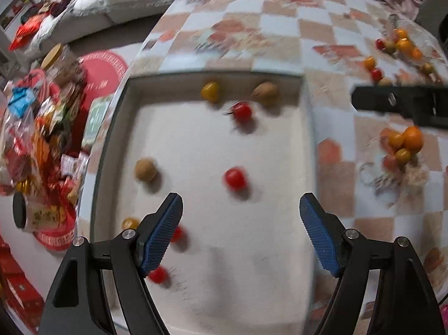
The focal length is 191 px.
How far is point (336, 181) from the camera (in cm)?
18.3
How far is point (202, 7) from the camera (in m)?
0.296
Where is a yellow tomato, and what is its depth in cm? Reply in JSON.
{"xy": [209, 90], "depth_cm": 19.9}
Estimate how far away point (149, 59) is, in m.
0.249
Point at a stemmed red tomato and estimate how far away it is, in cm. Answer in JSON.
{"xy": [242, 112], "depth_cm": 19.2}
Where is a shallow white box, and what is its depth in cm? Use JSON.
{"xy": [307, 131], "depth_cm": 17.7}
